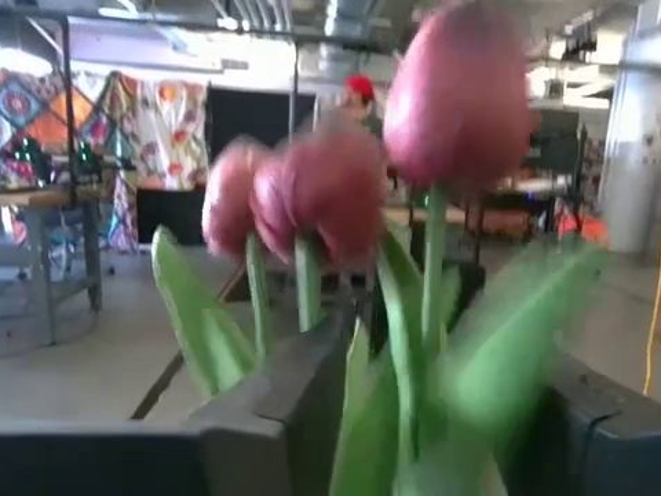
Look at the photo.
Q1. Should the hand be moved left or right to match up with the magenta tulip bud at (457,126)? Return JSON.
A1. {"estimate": "right"}

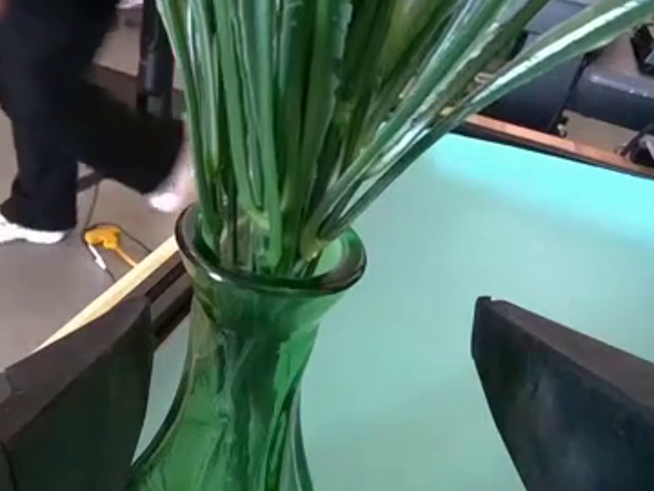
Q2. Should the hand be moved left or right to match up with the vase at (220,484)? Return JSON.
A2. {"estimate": "left"}

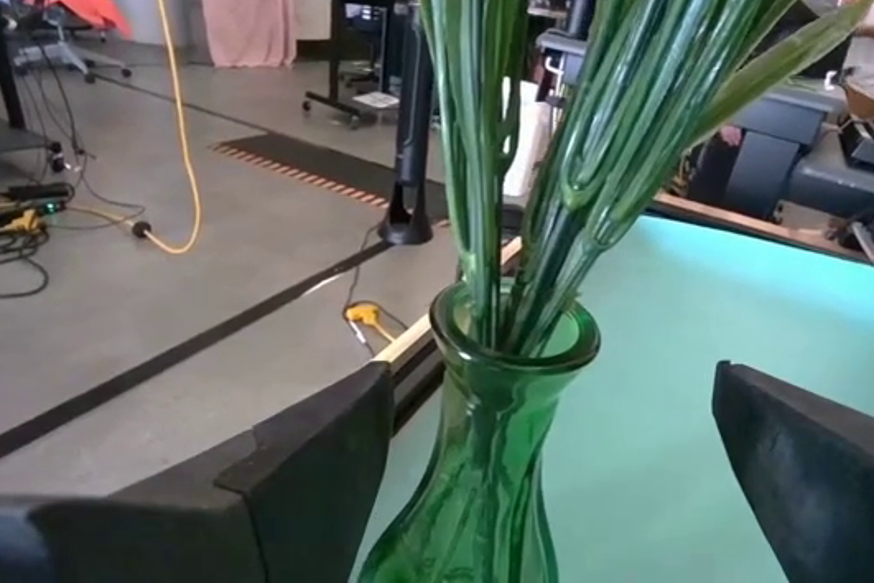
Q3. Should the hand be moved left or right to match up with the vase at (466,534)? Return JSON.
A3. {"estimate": "left"}

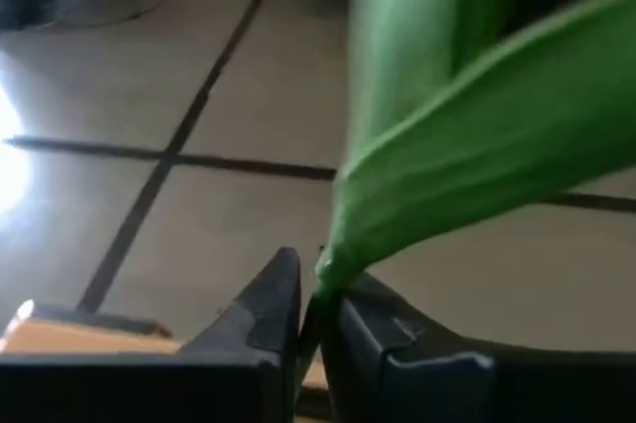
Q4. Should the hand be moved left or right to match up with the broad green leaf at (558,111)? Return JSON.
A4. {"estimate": "right"}

